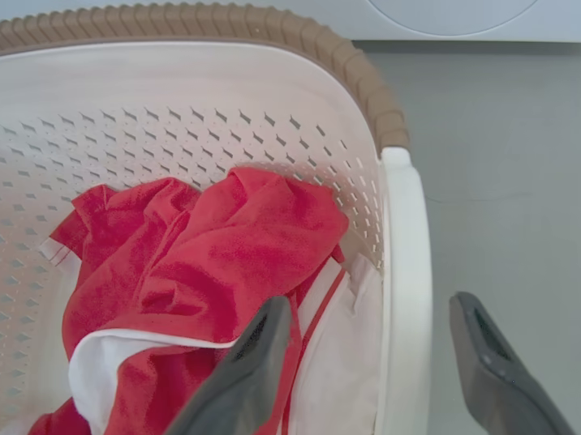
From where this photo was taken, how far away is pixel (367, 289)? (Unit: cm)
The depth is 22 cm.
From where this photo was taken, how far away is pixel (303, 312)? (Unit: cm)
The depth is 21 cm.
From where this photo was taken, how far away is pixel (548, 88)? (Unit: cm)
The depth is 27 cm.
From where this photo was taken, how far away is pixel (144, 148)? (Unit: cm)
The depth is 25 cm.
